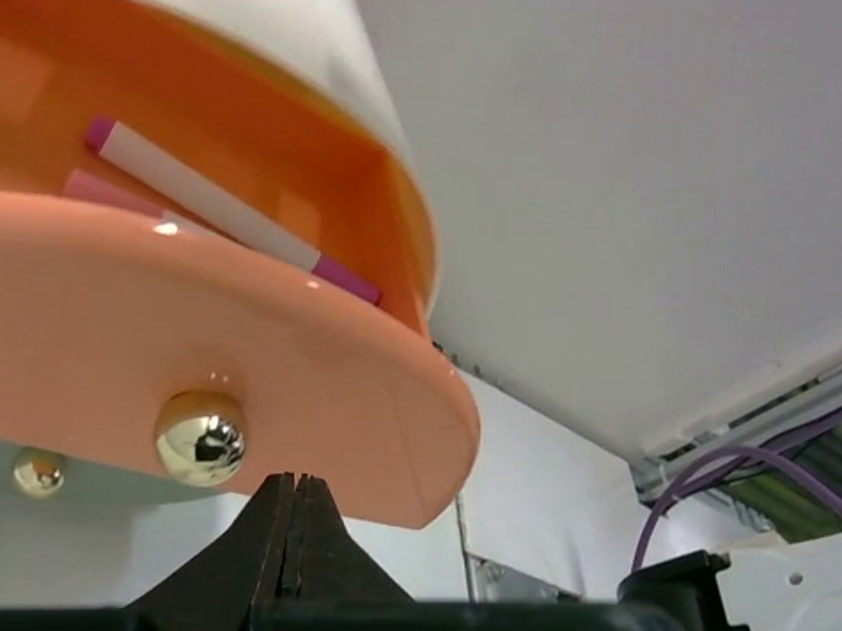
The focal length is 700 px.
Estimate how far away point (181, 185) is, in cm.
23.3
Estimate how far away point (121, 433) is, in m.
0.171
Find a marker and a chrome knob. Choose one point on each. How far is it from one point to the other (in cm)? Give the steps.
Marker: at (112, 140), depth ≈ 22.5 cm
Chrome knob: at (199, 431), depth ≈ 15.9 cm
Offset across the image ≈ 10.1 cm
Depth offset = 22.5 - 15.9 = 6.6 cm
Total distance = √(offset across the image² + depth offset²) = √(10.1² + 6.6²) = 12.1 cm
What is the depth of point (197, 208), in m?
0.236
